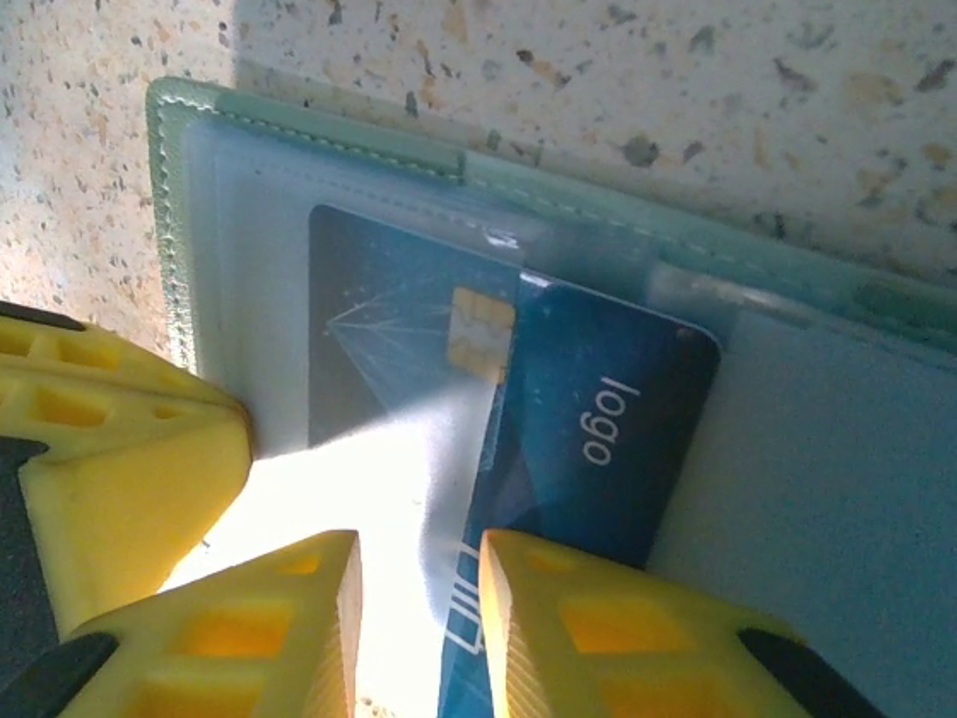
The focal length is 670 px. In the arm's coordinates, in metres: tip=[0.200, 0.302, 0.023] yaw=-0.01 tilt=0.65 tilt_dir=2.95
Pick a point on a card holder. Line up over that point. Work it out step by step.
Card holder: pixel (810, 513)
Where the gripper would land: (443, 543)
Gap right in the picture ≈ 0.043 m
Gap up in the picture ≈ 0.023 m
Picture right, in the arm's axes = (cos(yaw), sin(yaw)) = (cos(-0.01), sin(-0.01)) = (1.000, -0.010)
Picture up, in the arm's axes = (-sin(yaw), cos(yaw)) = (0.010, 1.000)
Move = gap right × picture right + gap up × picture up = 0.043 × (1.000, -0.010) + 0.023 × (0.010, 1.000) = (0.043, 0.023) m
Target = tip + move = (0.200, 0.302) + (0.043, 0.023) = (0.243, 0.325) m
Length of the move = √(0.043² + 0.023²) = 0.049 m
Lined up to begin with (within 0.02 m)? 0.049 ≥ 0.02, so no
